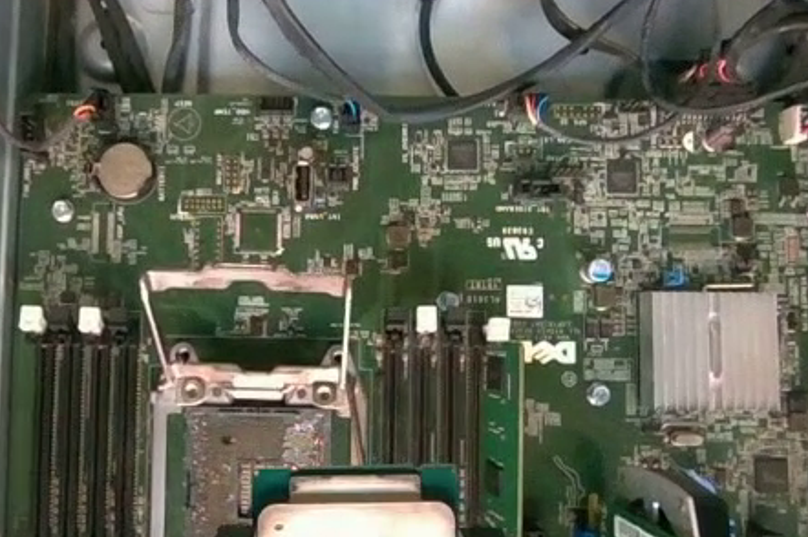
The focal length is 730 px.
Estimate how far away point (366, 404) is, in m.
0.26
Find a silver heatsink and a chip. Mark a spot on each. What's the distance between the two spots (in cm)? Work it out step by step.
Silver heatsink: at (708, 342), depth ≈ 24.8 cm
Chip: at (772, 475), depth ≈ 25.4 cm
Difference across the image ≈ 5.5 cm
Depth difference = 25.4 − 24.8 = 0.6 cm
Distance = √(difference across the image² + depth difference²) = √(5.5² + 0.6²) = 5.5 cm
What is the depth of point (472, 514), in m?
0.25
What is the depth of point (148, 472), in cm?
25.8
